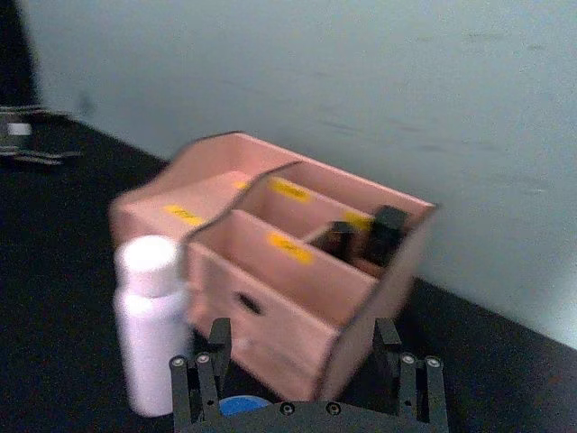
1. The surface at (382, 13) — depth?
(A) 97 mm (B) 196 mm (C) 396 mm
C
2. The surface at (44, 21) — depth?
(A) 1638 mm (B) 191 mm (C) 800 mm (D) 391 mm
C
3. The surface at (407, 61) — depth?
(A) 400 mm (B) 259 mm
A
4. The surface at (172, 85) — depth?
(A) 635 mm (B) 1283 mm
A
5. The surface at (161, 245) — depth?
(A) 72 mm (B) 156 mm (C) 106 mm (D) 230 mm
D
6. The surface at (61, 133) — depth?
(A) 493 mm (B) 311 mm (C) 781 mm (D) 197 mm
C
